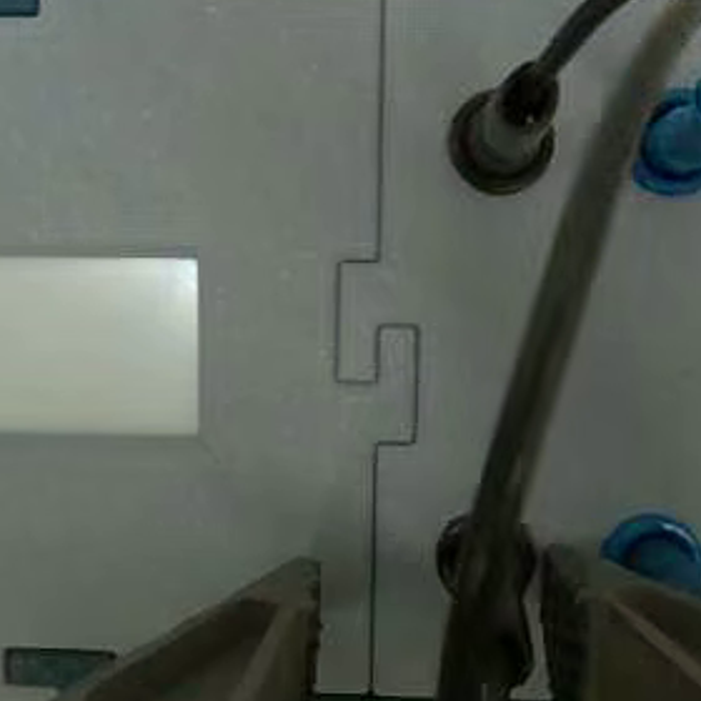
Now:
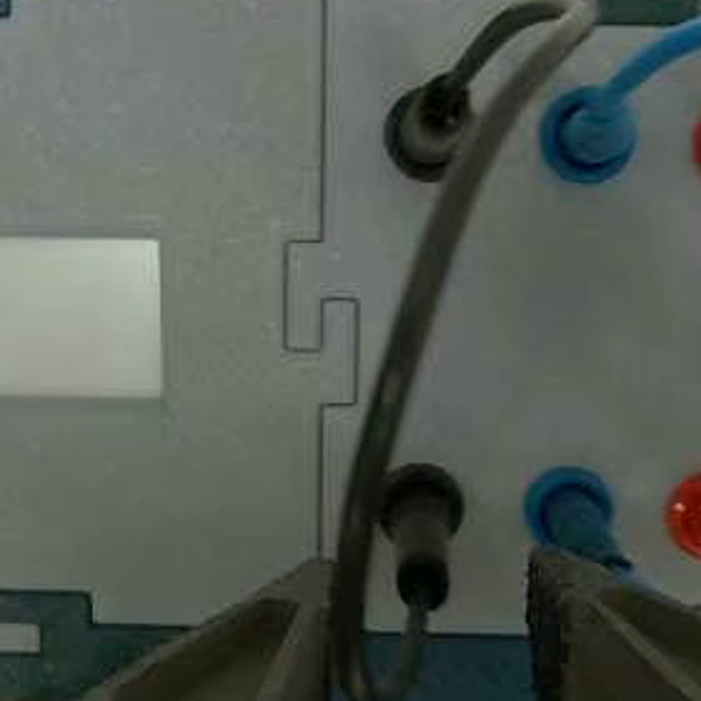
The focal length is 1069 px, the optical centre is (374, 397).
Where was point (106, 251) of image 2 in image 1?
[139, 272]
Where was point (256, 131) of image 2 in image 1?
[306, 139]
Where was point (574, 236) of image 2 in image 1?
[659, 255]
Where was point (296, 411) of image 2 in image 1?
[348, 450]
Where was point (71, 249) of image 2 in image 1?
[100, 269]
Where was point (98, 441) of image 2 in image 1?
[127, 483]
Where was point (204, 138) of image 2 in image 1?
[248, 148]
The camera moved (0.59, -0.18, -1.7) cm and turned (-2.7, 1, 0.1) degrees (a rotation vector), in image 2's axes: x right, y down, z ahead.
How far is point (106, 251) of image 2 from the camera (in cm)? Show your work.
In image 1: (139, 272)
Lens distortion: small
Without the rotation = (139, 272) rotated by (2.7, -1, -0.1) degrees = (117, 220)
Parallax in y = 220 - 251 = -31 px
Pixels from centre = 220 - 397 = -177 px
Depth = (focal length × move down - pixels from centre × move ahead) / parallax = (1069 × (-0.18) - (-177) × (-1.7)) / (-31) = (-192.42 - 300.9) / (-31) = -493.32 / (-31) = 15.9 cm
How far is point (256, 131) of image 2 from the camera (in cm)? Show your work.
In image 1: (306, 139)
Lens distortion: small
Without the rotation = (306, 139) rotated by (2.7, -1, -0.1) degrees = (286, 85)
Parallax in y = 85 - 131 = -46 px
Pixels from centre = 85 - 397 = -312 px
Depth = (focal length × move down - pixels from centre × move ahead) / parallax = (1069 × (-0.18) - (-312) × (-1.7)) / (-46) = (-192.42 - 530.4) / (-46) = -722.82 / (-46) = 15.7 cm
